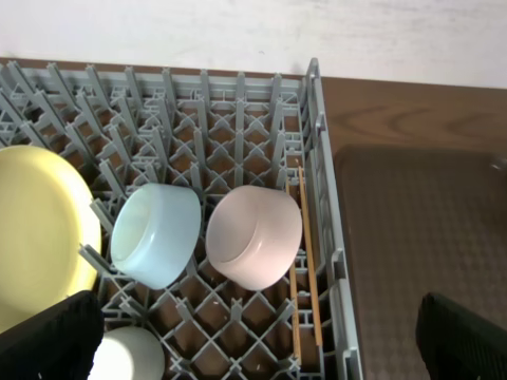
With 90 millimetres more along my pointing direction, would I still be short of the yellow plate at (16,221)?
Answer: Yes
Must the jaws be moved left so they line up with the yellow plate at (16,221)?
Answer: Yes
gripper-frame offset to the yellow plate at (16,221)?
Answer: 231 millimetres to the left, then 100 millimetres down, then 211 millimetres forward
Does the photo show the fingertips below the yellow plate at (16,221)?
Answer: Yes
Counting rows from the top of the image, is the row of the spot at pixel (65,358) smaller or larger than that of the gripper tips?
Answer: Larger
